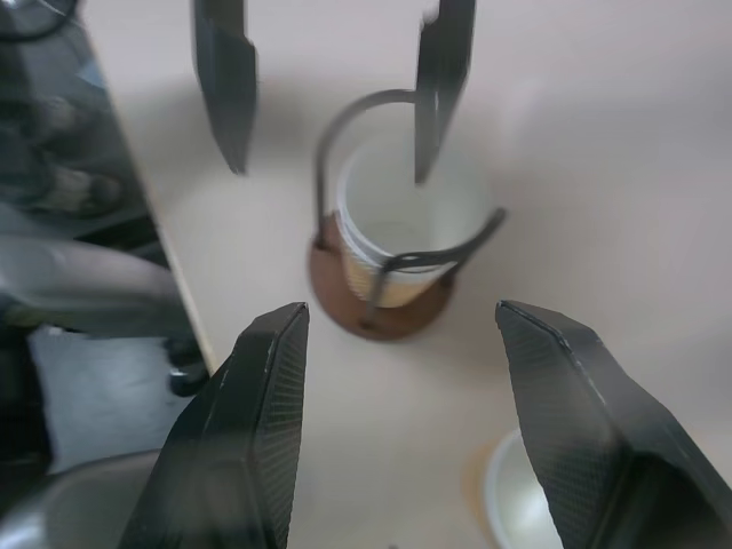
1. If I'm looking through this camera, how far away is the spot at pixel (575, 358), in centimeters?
7.0cm
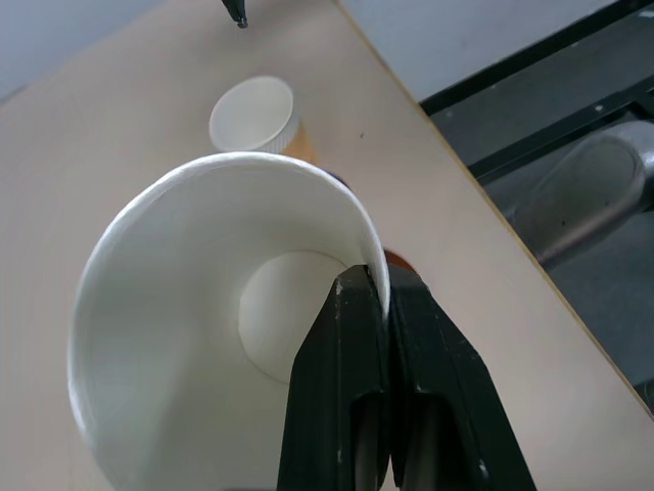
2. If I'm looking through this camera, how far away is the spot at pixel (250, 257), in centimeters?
13.7cm
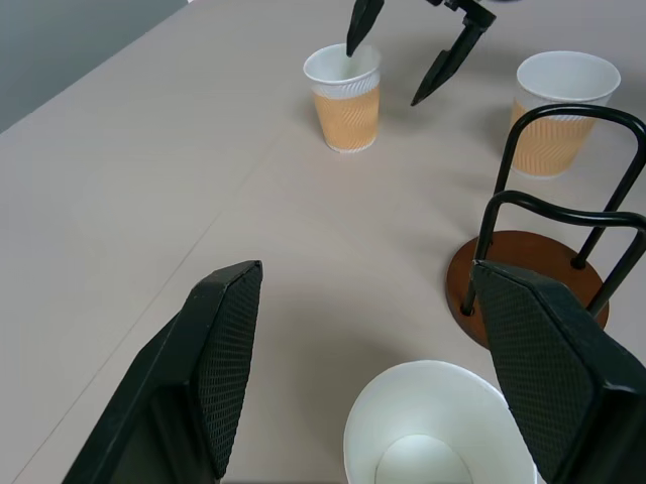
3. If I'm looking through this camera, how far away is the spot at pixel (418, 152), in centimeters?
38.8cm
